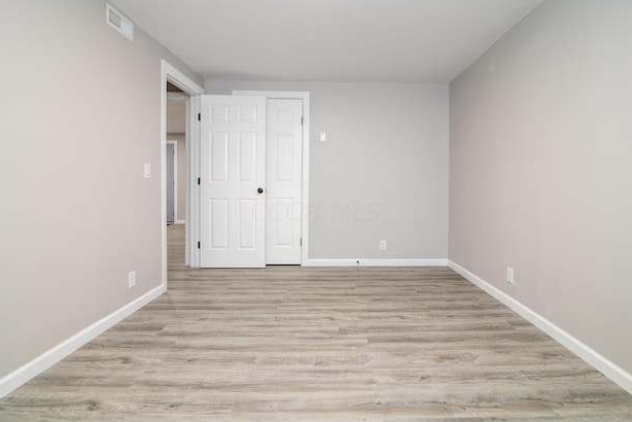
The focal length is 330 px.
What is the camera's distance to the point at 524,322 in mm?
2601

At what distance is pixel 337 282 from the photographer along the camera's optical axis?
12.3 ft

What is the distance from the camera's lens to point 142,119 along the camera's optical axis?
2.90 metres

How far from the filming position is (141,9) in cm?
261

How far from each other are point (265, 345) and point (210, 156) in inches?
108

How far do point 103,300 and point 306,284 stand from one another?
6.26ft

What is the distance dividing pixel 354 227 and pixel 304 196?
2.64 ft

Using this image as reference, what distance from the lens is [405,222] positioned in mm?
4512

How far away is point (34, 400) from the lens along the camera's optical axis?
163 centimetres

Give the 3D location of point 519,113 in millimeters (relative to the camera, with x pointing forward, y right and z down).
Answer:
(2791, 1702, -815)

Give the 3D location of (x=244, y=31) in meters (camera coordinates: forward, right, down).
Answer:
(2.96, -0.64, -1.60)

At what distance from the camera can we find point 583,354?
205 centimetres

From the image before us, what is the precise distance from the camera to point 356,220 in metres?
4.50

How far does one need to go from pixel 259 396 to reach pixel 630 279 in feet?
6.62

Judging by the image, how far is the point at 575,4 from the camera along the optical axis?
7.03ft

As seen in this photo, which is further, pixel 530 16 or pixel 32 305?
pixel 530 16

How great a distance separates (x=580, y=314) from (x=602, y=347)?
0.75 ft

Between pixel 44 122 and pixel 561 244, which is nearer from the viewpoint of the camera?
pixel 44 122

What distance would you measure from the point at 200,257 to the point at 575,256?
384 centimetres

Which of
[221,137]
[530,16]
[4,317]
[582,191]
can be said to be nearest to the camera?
[4,317]

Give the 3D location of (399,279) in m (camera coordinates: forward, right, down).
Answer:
(3.88, 0.98, 0.80)

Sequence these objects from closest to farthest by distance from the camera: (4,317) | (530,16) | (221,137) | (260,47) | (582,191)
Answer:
(4,317), (582,191), (530,16), (260,47), (221,137)

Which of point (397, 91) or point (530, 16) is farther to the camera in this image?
point (397, 91)
